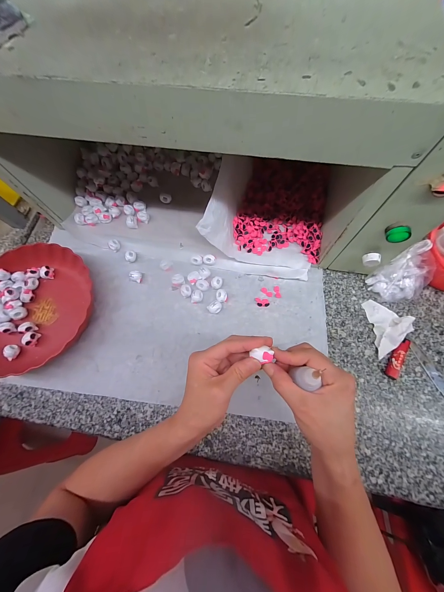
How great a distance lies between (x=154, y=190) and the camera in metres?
0.503

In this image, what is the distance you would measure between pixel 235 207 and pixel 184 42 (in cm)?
24.5

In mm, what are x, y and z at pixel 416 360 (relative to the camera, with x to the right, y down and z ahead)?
(338, 112, 380)

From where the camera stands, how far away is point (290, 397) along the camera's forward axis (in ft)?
0.702

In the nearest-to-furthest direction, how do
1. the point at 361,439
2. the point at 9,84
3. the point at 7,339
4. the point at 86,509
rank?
the point at 9,84
the point at 86,509
the point at 361,439
the point at 7,339

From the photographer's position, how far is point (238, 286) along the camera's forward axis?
0.438 meters

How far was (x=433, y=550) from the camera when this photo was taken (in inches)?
16.35

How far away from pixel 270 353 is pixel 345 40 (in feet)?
1.017

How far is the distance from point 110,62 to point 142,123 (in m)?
0.050

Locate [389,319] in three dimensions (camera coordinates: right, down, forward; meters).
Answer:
(0.300, 0.042, 0.391)

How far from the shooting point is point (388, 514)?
0.527 m

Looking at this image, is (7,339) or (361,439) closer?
(361,439)

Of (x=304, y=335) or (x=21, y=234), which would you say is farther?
(x=21, y=234)

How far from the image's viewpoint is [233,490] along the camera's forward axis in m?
0.257

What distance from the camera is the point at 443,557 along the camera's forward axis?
409mm

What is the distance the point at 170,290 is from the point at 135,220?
173mm

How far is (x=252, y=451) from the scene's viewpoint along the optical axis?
13.57 inches

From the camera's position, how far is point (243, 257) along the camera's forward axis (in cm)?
44.2

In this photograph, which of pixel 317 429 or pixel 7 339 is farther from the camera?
pixel 7 339

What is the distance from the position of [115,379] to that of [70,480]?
0.140 m

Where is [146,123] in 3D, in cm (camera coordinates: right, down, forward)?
(-8.1, -18.5, 23.4)

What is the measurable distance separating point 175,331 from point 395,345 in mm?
389

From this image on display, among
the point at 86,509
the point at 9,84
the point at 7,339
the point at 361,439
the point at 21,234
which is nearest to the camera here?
the point at 9,84
